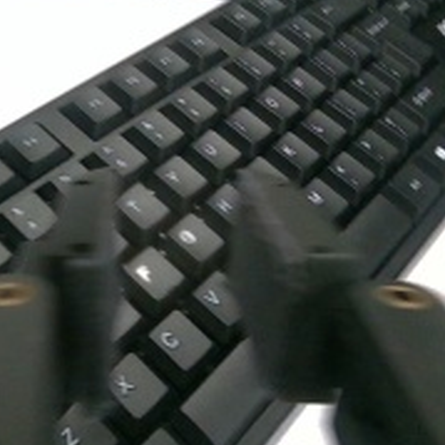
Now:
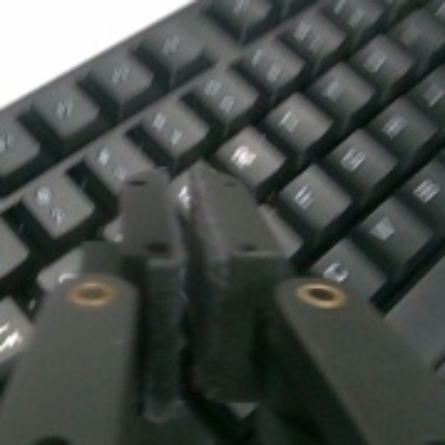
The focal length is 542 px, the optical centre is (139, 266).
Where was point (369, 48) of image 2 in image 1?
[203, 139]
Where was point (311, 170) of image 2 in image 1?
[151, 248]
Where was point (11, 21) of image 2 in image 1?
out of view
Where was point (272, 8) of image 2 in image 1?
[122, 105]
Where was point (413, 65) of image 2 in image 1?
[241, 153]
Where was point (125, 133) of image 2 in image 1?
out of view
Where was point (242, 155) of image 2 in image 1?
hidden
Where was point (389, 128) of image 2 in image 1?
[218, 208]
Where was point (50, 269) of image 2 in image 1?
out of view
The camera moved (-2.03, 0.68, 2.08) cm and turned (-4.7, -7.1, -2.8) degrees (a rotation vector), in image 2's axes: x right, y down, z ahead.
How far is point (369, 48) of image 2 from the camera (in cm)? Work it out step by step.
Same point in image 1: (203, 139)
Lens distortion: small
Without the rotation = (203, 139) rotated by (4.7, 7.1, 2.8) degrees = (282, 93)
Parallax in x = 282 - 369 = -87 px
Pixels from centre = 282 - 139 = 143 px
Depth = (focal length * move right - pixels from centre * move ahead) / parallax = (542 * (-2.03) - 143 * 2.08) / (-87) = (-1100.26 - 297.44) / (-87) = -1397.7 / (-87) = 16.1 cm
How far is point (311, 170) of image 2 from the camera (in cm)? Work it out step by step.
Same point in image 1: (151, 248)
Lens distortion: small
Without the rotation = (151, 248) rotated by (4.7, 7.1, 2.8) degrees = (221, 205)
Parallax in x = 221 - 311 = -90 px
Pixels from centre = 221 - 139 = 82 px
Depth = (focal length * move right - pixels from centre * move ahead) / parallax = (542 * (-2.03) - 82 * 2.08) / (-90) = (-1100.26 - 170.56) / (-90) = -1270.82 / (-90) = 14.1 cm
